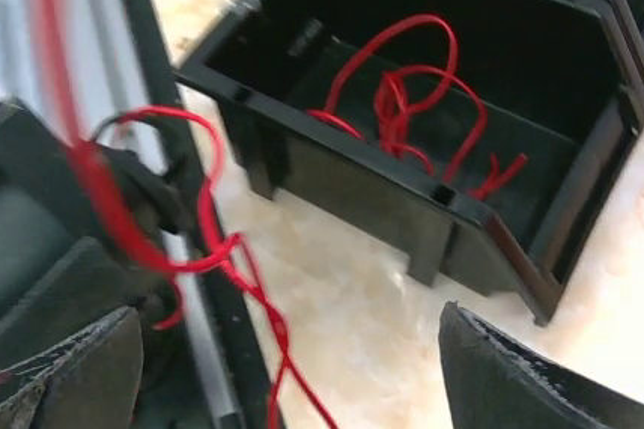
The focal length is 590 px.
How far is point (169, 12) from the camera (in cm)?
36.9
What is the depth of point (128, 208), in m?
0.163
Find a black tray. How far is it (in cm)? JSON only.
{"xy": [569, 101], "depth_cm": 28.0}
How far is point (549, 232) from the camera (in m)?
0.235
